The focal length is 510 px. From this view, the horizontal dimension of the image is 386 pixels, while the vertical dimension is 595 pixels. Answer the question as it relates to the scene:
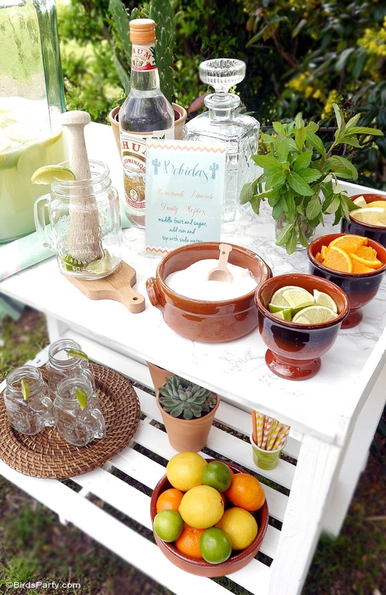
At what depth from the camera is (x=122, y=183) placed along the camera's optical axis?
1.10 meters

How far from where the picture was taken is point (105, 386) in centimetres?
131

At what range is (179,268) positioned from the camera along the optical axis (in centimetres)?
82

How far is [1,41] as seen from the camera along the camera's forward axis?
93cm

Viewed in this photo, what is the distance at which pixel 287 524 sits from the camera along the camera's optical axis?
0.75 m

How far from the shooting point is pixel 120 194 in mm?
1124

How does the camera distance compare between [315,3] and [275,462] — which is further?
[315,3]

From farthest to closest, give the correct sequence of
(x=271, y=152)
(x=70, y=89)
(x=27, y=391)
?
(x=70, y=89) → (x=27, y=391) → (x=271, y=152)

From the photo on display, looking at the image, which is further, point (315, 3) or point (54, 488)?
point (315, 3)

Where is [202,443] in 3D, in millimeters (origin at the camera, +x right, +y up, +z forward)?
(22, -335, 1179)

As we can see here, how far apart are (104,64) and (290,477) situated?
65.7 inches

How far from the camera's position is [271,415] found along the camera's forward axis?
67cm

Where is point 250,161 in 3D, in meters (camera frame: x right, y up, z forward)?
(0.12, 0.28, 1.05)

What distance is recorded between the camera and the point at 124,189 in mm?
1027

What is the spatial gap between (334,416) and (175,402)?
0.51 meters

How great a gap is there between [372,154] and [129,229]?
0.77 m

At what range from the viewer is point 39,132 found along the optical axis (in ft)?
3.12

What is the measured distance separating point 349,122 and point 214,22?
3.58ft

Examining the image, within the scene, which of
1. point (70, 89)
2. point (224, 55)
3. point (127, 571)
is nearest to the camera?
point (127, 571)

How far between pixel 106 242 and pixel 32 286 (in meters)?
0.15

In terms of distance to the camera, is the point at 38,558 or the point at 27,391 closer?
the point at 27,391

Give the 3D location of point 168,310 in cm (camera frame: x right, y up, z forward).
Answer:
(-4, -2, 75)

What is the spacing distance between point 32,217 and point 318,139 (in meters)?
0.54
